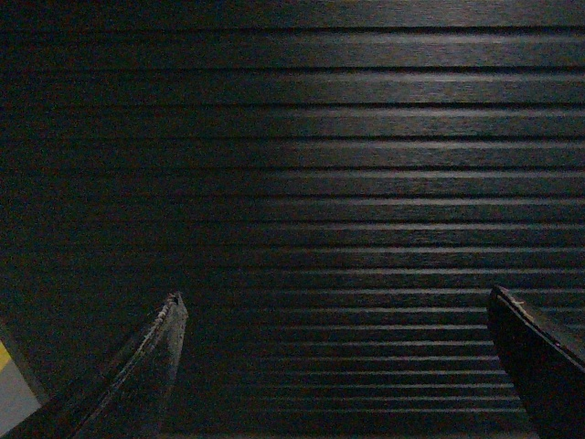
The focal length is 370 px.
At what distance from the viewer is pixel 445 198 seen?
0.284 metres

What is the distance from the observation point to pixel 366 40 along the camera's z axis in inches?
9.00

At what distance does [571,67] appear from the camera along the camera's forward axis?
23.3 centimetres

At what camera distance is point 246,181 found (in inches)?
10.69

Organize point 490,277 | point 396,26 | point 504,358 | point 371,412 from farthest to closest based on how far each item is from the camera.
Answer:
1. point 371,412
2. point 490,277
3. point 396,26
4. point 504,358

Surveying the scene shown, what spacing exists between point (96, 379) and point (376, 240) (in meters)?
0.251

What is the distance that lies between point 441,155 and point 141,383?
244 millimetres

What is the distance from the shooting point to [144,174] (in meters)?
0.271

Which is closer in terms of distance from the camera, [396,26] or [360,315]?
[396,26]

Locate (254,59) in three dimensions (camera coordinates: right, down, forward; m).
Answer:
(-0.030, -0.106, 0.232)

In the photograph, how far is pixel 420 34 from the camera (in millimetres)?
228

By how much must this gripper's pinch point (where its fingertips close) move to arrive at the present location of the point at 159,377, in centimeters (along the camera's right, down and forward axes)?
(-4.1, 1.2, -1.6)

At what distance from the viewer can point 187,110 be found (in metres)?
0.246

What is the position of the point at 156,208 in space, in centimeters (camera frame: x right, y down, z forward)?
(-11.3, -1.4, 28.7)

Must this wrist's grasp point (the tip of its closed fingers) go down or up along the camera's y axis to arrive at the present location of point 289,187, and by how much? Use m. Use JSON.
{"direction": "up", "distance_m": 0.052}

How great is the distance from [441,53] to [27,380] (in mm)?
470

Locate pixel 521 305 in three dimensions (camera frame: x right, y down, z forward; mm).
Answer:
(52, 19, 86)

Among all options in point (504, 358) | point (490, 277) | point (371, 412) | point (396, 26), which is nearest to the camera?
point (504, 358)

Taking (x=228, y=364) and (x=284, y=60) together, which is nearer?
(x=284, y=60)

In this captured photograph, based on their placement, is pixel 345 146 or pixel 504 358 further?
pixel 345 146

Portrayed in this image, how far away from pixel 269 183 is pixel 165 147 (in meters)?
0.076

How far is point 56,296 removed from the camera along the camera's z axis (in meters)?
0.321

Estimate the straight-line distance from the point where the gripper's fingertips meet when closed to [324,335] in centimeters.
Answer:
26.7

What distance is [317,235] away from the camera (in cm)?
29.5

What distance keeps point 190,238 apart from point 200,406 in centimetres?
21.0

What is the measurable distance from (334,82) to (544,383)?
207 mm

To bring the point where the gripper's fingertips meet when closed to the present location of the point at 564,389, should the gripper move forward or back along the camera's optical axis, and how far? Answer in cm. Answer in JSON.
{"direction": "back", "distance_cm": 2.7}
